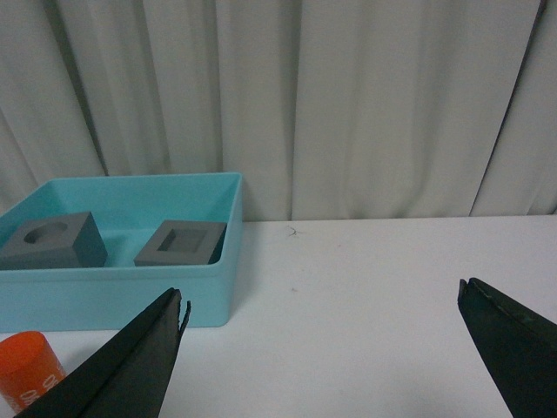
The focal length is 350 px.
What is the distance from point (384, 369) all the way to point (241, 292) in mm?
203

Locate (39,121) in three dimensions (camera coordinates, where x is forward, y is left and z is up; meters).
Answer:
(0.513, 0.357, 0.137)

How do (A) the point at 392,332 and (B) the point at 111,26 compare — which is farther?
(B) the point at 111,26

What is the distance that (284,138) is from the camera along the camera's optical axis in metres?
0.540

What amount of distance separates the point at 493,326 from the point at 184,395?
1.109 feet

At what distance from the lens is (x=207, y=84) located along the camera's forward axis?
0.491 metres

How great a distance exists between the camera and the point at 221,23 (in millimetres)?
435

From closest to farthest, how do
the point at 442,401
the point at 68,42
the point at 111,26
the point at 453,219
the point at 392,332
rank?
the point at 442,401 < the point at 392,332 < the point at 111,26 < the point at 68,42 < the point at 453,219

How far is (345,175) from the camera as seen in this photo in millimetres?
569

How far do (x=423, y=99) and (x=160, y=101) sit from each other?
0.389m

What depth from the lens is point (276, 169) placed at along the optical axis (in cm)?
56.8

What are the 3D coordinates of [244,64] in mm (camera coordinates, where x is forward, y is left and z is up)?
(471, 47, 202)

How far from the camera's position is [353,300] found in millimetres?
454

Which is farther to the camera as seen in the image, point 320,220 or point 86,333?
point 320,220

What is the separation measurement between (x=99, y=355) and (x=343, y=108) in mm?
481

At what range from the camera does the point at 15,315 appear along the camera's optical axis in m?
0.404

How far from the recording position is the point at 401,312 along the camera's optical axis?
1.431 ft
